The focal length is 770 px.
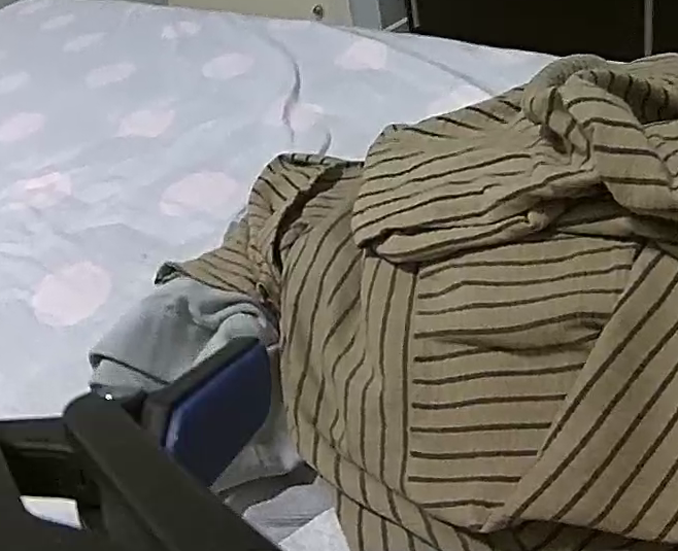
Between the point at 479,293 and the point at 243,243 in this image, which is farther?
the point at 243,243

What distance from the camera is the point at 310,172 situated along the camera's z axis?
0.579 m

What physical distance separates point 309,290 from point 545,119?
0.173m

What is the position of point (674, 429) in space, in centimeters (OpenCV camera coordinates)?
(13.5, 6.7, 29.4)

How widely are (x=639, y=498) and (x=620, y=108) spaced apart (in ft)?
0.699

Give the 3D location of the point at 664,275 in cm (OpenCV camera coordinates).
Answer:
(16.0, 0.2, 35.9)

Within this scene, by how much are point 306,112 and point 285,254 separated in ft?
1.065

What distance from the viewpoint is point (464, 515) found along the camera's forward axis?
30.5 centimetres

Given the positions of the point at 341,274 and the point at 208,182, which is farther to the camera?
the point at 208,182

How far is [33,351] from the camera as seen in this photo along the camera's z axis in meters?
0.532

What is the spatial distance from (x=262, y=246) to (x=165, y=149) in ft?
0.957

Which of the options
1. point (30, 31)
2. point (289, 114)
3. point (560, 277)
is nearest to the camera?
point (560, 277)

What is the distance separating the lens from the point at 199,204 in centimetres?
65.5

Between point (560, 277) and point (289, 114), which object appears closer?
point (560, 277)

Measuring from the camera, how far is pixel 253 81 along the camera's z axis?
84.7 cm

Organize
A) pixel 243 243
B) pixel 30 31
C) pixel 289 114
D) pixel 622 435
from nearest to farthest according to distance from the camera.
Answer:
pixel 622 435, pixel 243 243, pixel 289 114, pixel 30 31

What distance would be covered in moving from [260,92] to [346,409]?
1.712 feet

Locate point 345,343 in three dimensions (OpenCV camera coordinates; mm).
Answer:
(3, 36, 408)

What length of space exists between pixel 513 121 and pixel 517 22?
4.232ft

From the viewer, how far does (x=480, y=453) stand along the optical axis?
12.88 inches

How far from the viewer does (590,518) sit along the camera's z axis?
27.8cm

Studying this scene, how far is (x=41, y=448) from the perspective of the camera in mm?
92

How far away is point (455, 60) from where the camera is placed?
0.840m
